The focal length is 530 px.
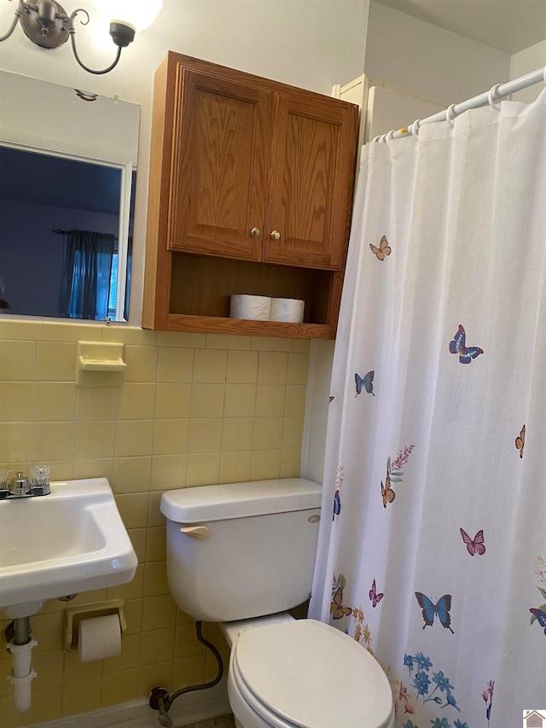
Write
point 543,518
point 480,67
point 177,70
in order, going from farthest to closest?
point 480,67, point 177,70, point 543,518

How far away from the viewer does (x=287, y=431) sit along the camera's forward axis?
1820mm

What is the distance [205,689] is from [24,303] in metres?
1.35

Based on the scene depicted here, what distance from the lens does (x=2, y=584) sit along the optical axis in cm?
101

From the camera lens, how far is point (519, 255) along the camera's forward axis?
1.13 m

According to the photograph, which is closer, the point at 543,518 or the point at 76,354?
the point at 543,518

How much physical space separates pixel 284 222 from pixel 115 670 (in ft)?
4.78

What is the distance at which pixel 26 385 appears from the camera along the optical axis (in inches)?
55.7

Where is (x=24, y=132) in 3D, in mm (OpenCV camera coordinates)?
(-644, -599, 1360)

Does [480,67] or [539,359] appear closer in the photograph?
[539,359]

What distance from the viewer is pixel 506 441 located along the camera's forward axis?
115 centimetres

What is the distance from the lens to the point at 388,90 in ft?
5.33

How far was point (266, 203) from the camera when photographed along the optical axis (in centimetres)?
151

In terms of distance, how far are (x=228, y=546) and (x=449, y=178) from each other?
3.80 feet

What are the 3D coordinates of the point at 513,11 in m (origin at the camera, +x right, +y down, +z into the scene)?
(0.82, -1.21, 1.80)

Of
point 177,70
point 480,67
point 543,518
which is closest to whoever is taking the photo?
point 543,518

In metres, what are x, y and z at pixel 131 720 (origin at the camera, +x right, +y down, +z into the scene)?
(-0.45, 1.12, 1.66)

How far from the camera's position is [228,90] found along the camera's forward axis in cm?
143

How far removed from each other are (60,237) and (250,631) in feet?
3.89

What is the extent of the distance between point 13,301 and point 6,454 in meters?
0.41

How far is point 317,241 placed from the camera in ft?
5.24

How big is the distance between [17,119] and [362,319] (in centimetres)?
106

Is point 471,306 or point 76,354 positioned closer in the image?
point 471,306
